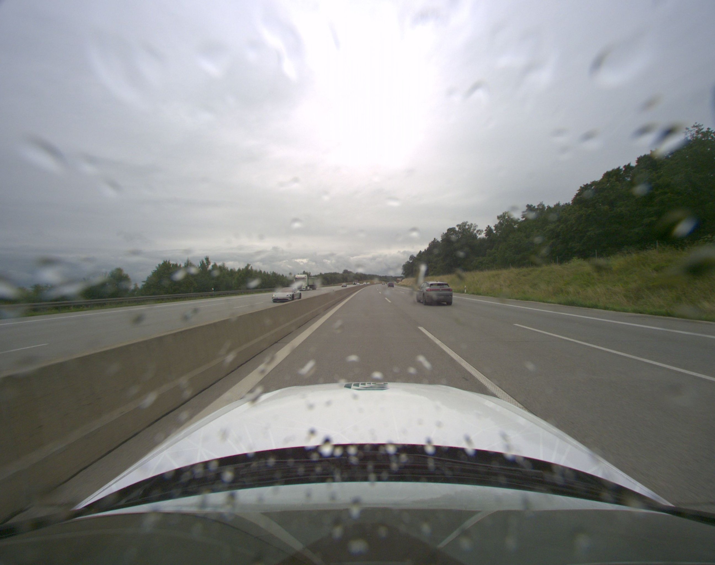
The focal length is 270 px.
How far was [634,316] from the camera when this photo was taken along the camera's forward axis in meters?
11.2

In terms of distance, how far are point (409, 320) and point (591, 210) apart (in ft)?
109

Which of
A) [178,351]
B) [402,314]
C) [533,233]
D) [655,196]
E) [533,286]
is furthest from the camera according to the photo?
[533,233]

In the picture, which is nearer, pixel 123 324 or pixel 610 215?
pixel 123 324

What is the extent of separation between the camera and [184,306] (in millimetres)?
22019

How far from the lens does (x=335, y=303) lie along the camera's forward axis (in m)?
19.8

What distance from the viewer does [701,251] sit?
16.0m

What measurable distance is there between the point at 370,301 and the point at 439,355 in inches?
641

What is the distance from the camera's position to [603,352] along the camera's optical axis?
18.2 feet

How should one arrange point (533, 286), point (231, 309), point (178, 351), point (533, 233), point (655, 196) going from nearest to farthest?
point (178, 351), point (231, 309), point (533, 286), point (655, 196), point (533, 233)

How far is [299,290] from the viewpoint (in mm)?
29434

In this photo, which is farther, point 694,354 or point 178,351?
point 694,354

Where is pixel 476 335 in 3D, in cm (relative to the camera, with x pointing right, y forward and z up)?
(321, 755, -151)

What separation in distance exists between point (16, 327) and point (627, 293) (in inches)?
1294

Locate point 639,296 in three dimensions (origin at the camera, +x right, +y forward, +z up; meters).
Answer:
(16.92, 16.34, -0.93)

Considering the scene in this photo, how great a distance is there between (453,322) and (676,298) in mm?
14276

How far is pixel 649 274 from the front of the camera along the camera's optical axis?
17.3 metres

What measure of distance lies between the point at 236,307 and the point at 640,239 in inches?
1587

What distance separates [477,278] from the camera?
1801 inches

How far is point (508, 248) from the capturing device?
52378mm

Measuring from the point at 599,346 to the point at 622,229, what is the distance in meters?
33.9

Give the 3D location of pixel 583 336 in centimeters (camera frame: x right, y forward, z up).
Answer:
(598, 723, -150)

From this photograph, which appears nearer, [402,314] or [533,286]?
[402,314]
